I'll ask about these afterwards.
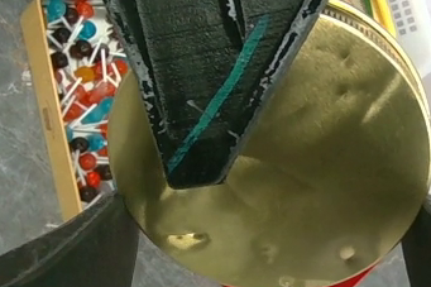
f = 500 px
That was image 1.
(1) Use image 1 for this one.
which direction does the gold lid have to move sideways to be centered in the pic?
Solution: Left
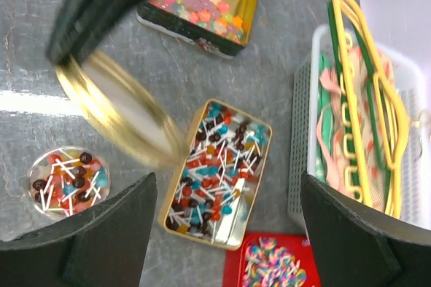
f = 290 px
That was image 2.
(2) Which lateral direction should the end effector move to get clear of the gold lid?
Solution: Right
